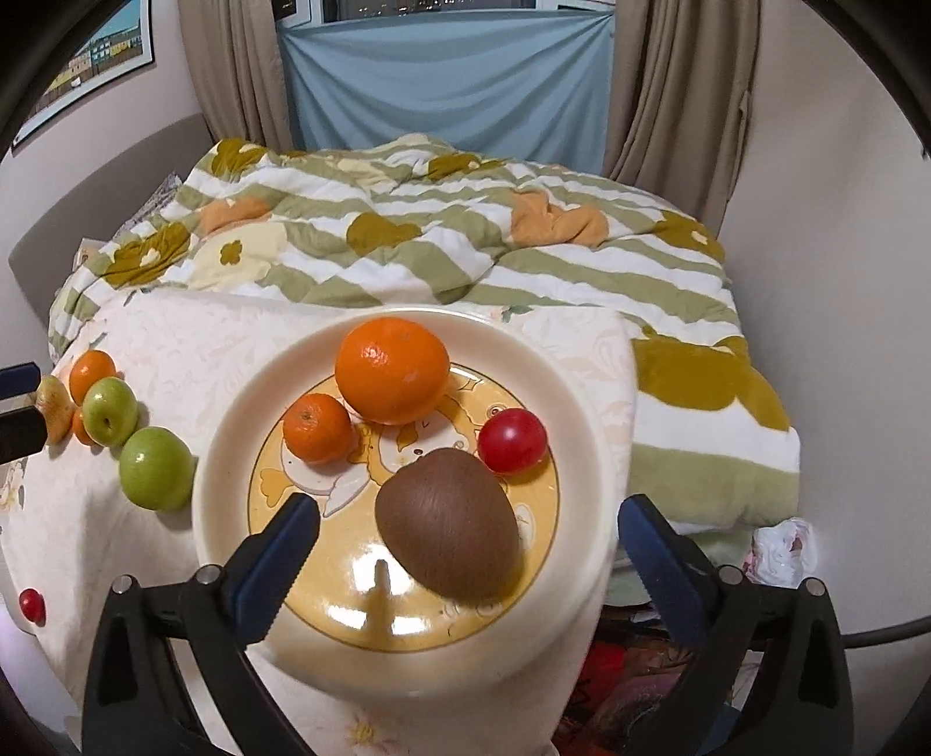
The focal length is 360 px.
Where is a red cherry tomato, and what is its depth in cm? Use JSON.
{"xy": [512, 439], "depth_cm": 15.8}
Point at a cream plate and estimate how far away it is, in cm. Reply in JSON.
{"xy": [582, 407], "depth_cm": 16.2}
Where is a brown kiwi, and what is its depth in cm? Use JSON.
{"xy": [446, 523], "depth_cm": 12.1}
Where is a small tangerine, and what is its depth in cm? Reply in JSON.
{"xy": [317, 428], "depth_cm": 15.7}
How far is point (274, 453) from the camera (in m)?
0.179
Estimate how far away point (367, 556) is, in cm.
15.0
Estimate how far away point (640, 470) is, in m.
0.320
